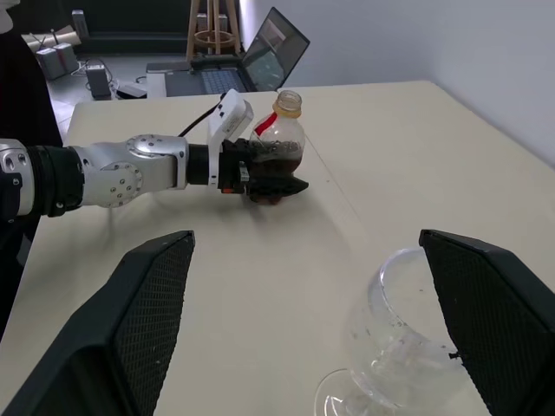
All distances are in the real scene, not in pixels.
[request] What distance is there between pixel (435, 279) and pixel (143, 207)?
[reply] 40 centimetres.
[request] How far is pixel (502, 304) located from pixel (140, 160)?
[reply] 35 centimetres.
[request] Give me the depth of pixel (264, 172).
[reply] 41 centimetres.
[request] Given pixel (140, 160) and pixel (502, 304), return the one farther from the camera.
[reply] Pixel (140, 160).
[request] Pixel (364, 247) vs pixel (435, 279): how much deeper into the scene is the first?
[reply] 32 centimetres.
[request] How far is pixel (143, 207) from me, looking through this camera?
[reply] 43 centimetres.
